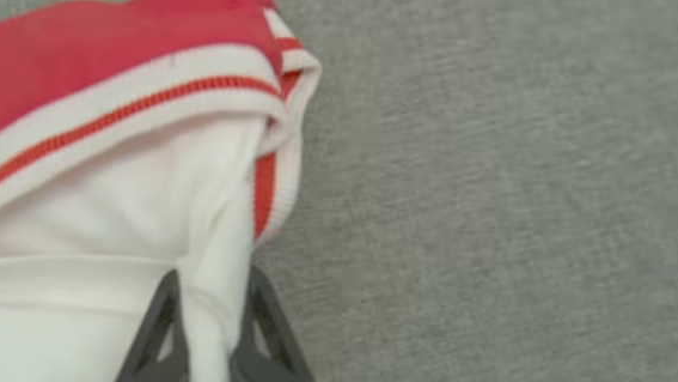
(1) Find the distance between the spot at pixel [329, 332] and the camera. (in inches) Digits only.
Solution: 5.4
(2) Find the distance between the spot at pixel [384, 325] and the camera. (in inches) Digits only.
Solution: 5.5
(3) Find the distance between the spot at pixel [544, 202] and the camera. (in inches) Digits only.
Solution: 6.1
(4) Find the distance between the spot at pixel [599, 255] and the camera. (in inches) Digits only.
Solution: 6.1
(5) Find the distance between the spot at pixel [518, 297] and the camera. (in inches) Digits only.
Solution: 5.8
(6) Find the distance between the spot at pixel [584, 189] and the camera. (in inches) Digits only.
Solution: 6.3
